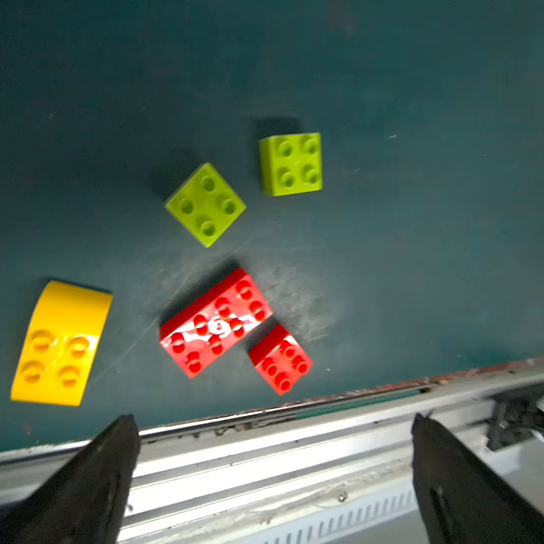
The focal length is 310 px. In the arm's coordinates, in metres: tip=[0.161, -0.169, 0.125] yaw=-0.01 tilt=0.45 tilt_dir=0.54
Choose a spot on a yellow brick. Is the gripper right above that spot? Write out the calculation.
Yellow brick: pixel (71, 308)
Spot straight below the gripper: (217, 317)
Error right in the image ≈ -0.074 m
Error up in the image ≈ 0.013 m
Image right, in the arm's axes = (cos(yaw), sin(yaw)) = (cos(-0.01), sin(-0.01)) = (1.000, -0.010)
Image up, in the arm's axes = (-sin(yaw), cos(yaw)) = (0.010, 1.000)
Move = error right × image right + error up × image up = -0.074 × (1.000, -0.010) + 0.013 × (0.010, 1.000) = (-0.074, 0.014) m
Goal = tip + move = (0.161, -0.169) + (-0.074, 0.014) = (0.087, -0.155) m
Distance to move = √((-0.074)² + 0.014²) = 0.075 m
Lined up (within 0.02 m)? 0.075 ≥ 0.02, so no
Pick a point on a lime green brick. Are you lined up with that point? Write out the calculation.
Lime green brick: pixel (205, 202)
Spot straight below the gripper: (217, 317)
Error right in the image ≈ -0.004 m
Error up in the image ≈ 0.063 m
Image right, in the arm's axes = (cos(yaw), sin(yaw)) = (cos(-0.01), sin(-0.01)) = (1.000, -0.010)
Image up, in the arm's axes = (-sin(yaw), cos(yaw)) = (0.010, 1.000)
Move = error right × image right + error up × image up = -0.004 × (1.000, -0.010) + 0.063 × (0.010, 1.000) = (-0.003, 0.063) m
Goal = tip + move = (0.161, -0.169) + (-0.003, 0.063) = (0.158, -0.106) m
Distance to move = √((-0.003)² + 0.063²) = 0.063 m
Lined up (within 0.02 m)? 0.063 ≥ 0.02, so no
